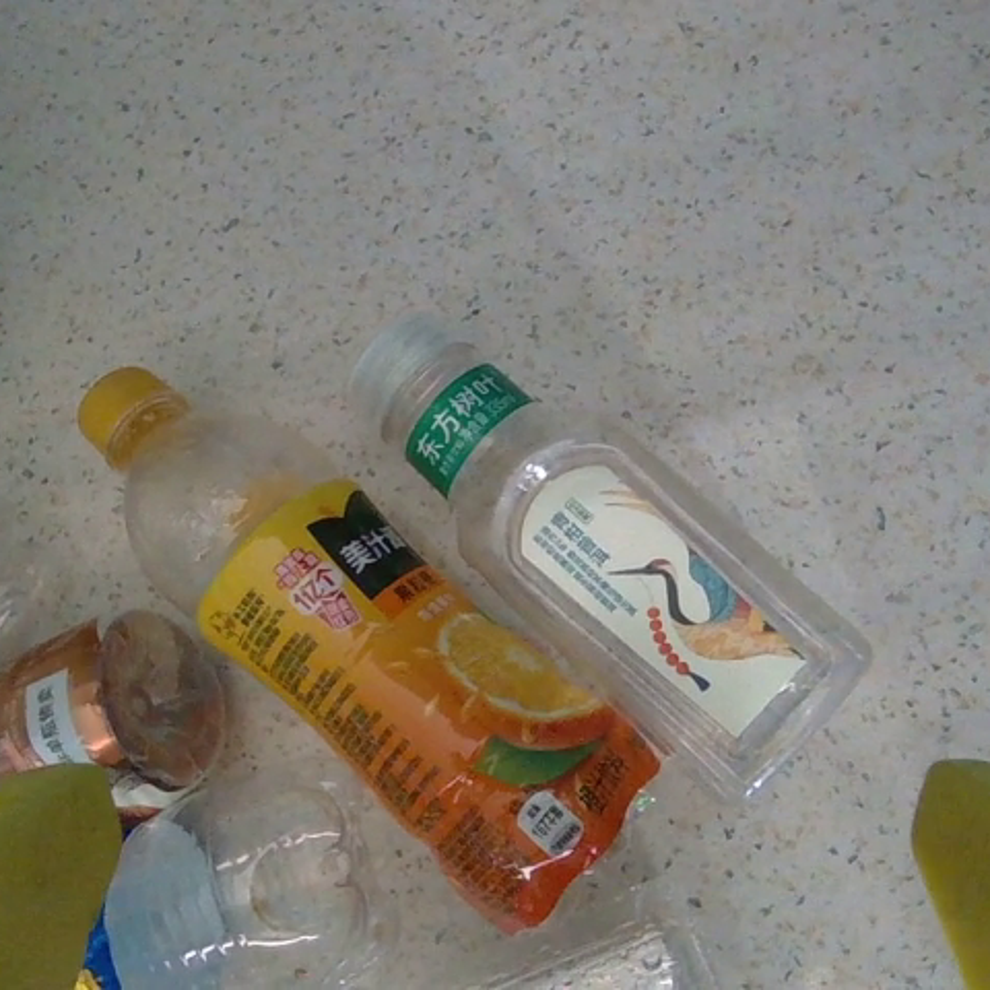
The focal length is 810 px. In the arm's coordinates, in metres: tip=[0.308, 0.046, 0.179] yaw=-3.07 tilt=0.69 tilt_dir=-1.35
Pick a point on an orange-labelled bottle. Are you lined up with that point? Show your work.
Orange-labelled bottle: at (425, 712)
Where the gripper would land if it went straight down: (565, 738)
Error right in the image ≈ -0.035 m
Error up in the image ≈ 0.006 m
Image right, in the arm's axes = (cos(yaw), sin(yaw)) = (cos(-3.07), sin(-3.07)) = (-0.997, -0.072)
Image up, in the arm's axes = (-sin(yaw), cos(yaw)) = (0.072, -0.997)
Move = error right × image right + error up × image up = -0.035 × (-0.997, -0.072) + 0.006 × (0.072, -0.997) = (0.035, -0.003) m
Target = tip + move = (0.308, 0.046) + (0.035, -0.003) = (0.343, 0.043) m
Length of the move = √(0.035² + (-0.003)²) = 0.035 m
Lined up (within 0.02 m)? 0.035 ≥ 0.02, so no
